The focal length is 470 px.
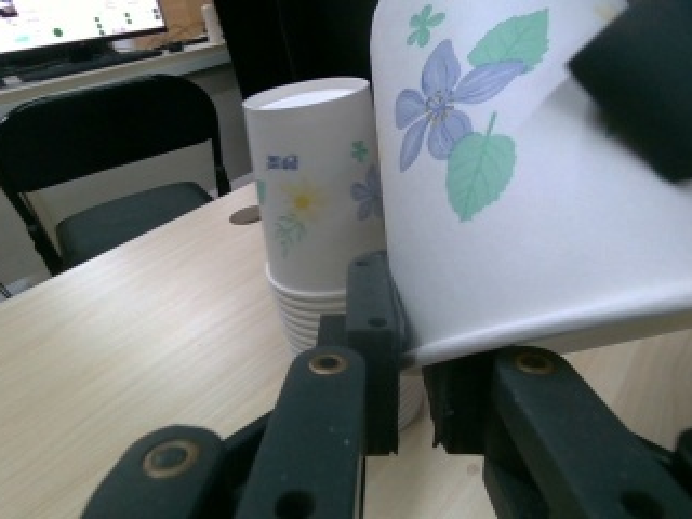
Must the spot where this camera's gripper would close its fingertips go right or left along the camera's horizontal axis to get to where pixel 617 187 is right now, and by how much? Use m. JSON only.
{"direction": "right", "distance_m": 0.029}

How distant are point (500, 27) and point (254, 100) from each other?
12.7 centimetres

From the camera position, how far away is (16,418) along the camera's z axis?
317mm

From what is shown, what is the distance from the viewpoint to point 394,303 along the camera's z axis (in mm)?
91

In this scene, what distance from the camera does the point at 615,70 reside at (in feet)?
0.23

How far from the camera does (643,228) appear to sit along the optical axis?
69 millimetres

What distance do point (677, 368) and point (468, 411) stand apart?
255 millimetres

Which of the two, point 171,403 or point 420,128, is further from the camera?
point 171,403

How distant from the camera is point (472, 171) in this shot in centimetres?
8.4

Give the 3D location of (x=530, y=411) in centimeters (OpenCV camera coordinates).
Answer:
(2.4, 2.0, 6.1)

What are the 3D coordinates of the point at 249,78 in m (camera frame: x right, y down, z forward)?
(-0.295, -0.555, 1.440)

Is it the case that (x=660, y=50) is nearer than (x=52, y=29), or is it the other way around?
(x=660, y=50)

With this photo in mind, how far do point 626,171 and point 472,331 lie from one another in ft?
0.12

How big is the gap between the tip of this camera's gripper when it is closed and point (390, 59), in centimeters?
5.6

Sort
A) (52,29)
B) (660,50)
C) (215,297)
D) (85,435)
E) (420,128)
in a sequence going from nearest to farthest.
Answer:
(660,50) → (420,128) → (85,435) → (215,297) → (52,29)

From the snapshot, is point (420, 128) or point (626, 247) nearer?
point (626, 247)

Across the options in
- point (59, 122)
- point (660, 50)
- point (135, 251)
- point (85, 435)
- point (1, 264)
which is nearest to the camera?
point (660, 50)

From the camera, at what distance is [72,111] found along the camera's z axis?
87.9 centimetres

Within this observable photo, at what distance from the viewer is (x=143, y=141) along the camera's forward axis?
96.5cm

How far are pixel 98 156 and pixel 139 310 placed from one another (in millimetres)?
657

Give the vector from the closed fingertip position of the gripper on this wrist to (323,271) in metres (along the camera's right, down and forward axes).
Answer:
(-0.023, -0.001, 0.088)

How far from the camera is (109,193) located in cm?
151.2

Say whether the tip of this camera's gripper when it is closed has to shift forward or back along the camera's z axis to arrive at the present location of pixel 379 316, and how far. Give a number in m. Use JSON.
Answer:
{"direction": "back", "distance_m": 0.028}

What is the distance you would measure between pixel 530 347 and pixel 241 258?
15.90 inches

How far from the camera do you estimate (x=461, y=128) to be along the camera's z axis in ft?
0.28

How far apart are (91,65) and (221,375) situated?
1.50m

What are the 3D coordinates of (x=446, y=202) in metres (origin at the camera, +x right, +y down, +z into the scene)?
(0.019, -0.011, 0.087)
